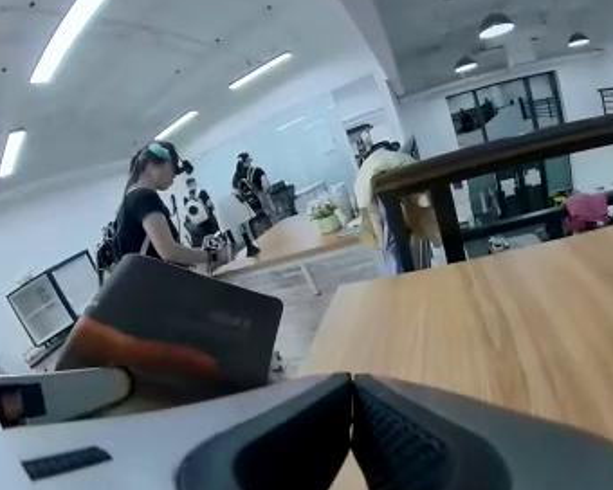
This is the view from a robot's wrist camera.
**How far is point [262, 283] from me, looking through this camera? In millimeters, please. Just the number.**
3380

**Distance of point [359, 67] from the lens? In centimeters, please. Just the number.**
421.4

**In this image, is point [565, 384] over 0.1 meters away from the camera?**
Yes.

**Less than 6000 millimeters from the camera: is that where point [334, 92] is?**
Yes.

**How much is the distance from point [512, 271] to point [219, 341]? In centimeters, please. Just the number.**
59.4

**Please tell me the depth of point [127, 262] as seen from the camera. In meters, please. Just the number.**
0.210

